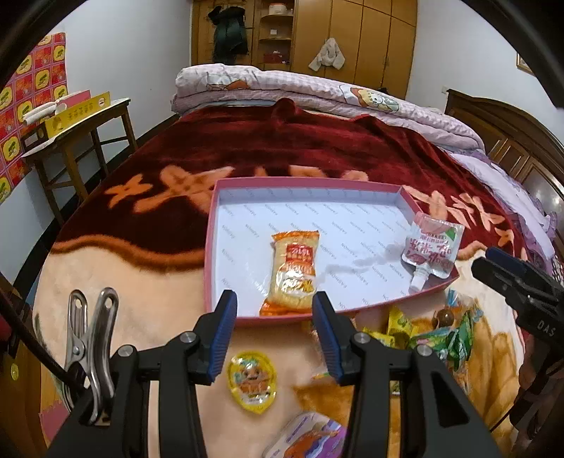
Measure the spot at column 210, row 395 to the spot at column 210, row 319, straight line. [inches] Answer in a sentence.
Answer: As the crow flies, the spot at column 210, row 395 to the spot at column 210, row 319 is 3.8 inches.
Given the spot at column 153, row 358 and the spot at column 420, row 136, return the one closer to the camera. Answer in a sentence.
Answer: From the camera's viewpoint, the closer of the spot at column 153, row 358 and the spot at column 420, row 136 is the spot at column 153, row 358.
Let me know the depth of the spot at column 218, row 350. [inches] Answer in a sentence.
Answer: From the viewpoint of this photo, the spot at column 218, row 350 is 3.0 inches away.
Check if the spot at column 210, row 319 is closer to camera than the spot at column 320, row 226. Write 1 for yes and 0 for no.
Answer: 1
From the camera, how far is the spot at column 210, row 395? [inches] Answer in a sentence.
Answer: The distance between the lens and the spot at column 210, row 395 is 5.2 inches.
